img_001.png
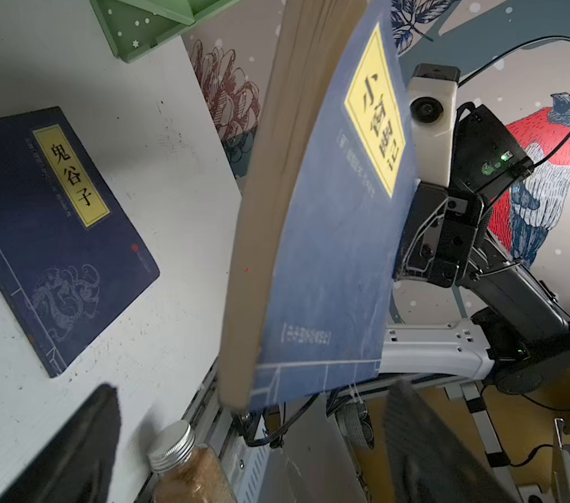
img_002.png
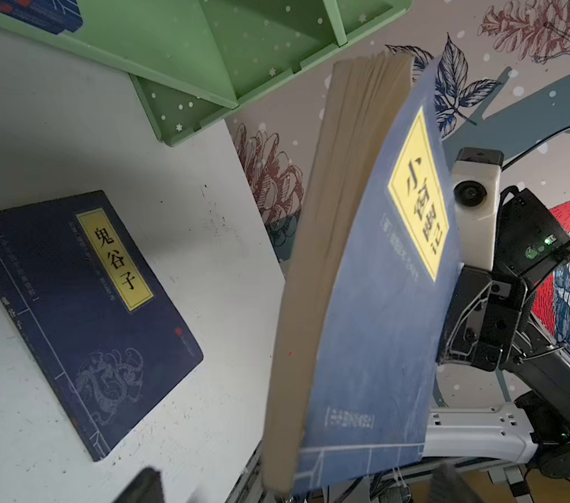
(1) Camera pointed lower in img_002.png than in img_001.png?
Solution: no
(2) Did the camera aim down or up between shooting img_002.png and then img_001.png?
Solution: down
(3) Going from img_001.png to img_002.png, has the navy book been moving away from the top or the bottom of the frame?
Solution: the top
